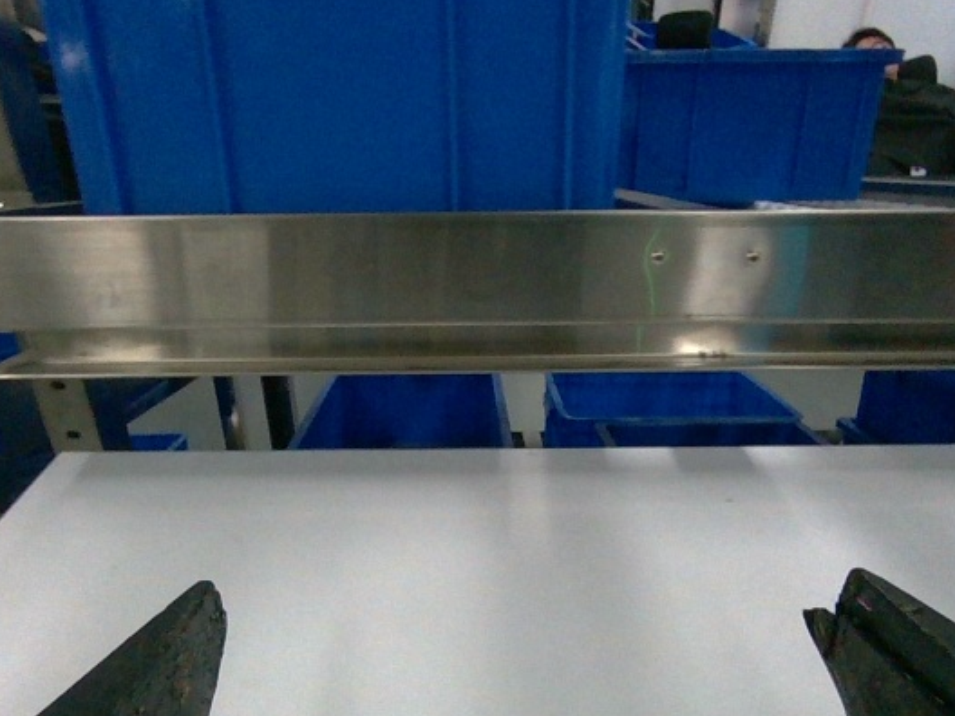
> Looking down the gripper's axis, how far ahead of the tips is the large blue crate at <335, 102>? Answer in a sentence.
I'd say 15.0 inches.
> On the wrist camera, does the arm need to shift up or down to be pointed dead at the large blue crate at <335, 102>? Tell me briefly.
Needs to go up.
> To get my fingers lined up with the large blue crate at <335, 102>, which way and how far do I move sideways? Tell me briefly.
Maybe 3.2 inches left.
